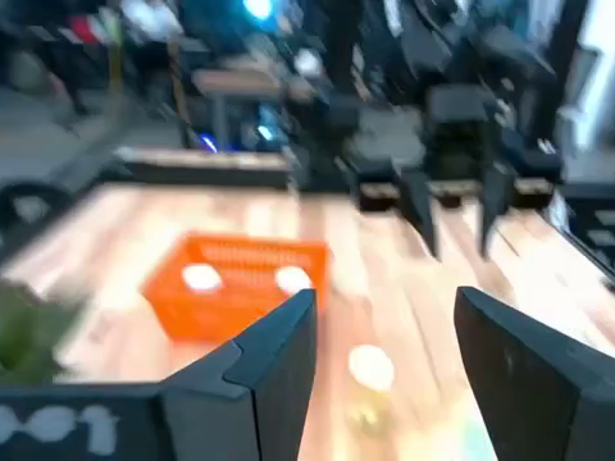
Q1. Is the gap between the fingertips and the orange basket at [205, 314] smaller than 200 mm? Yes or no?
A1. No.

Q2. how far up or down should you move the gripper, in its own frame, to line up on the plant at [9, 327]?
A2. Down: 74 mm.

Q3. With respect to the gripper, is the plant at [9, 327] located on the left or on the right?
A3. Left.

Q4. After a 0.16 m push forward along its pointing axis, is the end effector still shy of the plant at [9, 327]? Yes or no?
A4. No.

